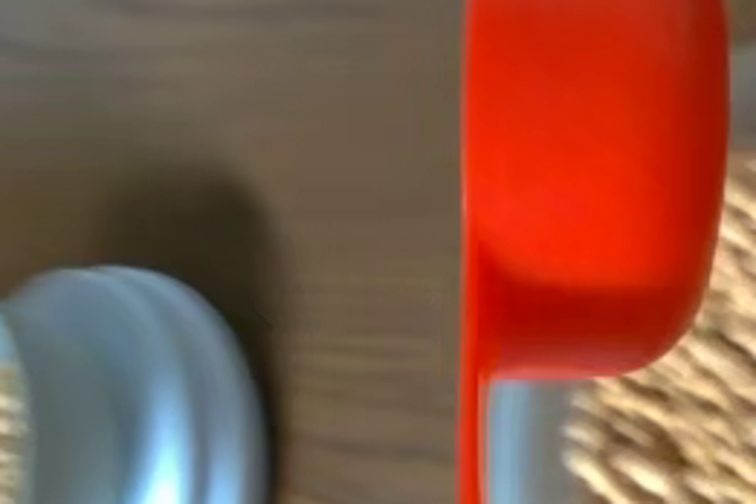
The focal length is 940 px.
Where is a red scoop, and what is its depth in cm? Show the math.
Pixel: (598, 33)
Edges: (463, 307), (692, 311)
Span in the image = √((692 - 463)² + (311 - 307)²) = 229 px
Real span ≈ 2.6 cm
Distance = focal length × real span / span in the image = 940 × 2.6 / 229 = 10.7 cm
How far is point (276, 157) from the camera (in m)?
0.339
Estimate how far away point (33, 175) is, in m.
0.436
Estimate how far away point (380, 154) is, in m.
0.310
